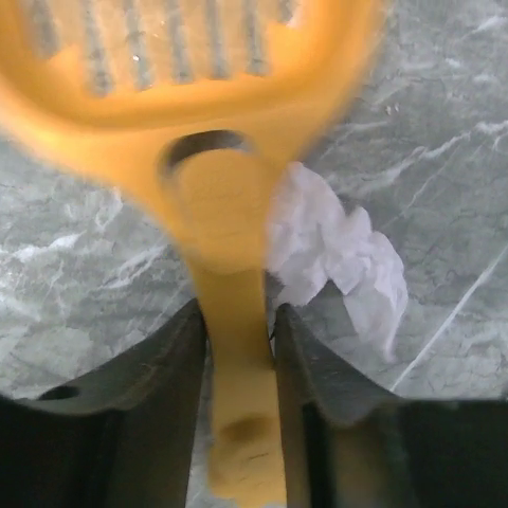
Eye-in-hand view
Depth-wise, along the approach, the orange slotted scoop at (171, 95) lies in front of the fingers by 33 mm.
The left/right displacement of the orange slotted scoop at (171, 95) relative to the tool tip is 18 mm to the left.
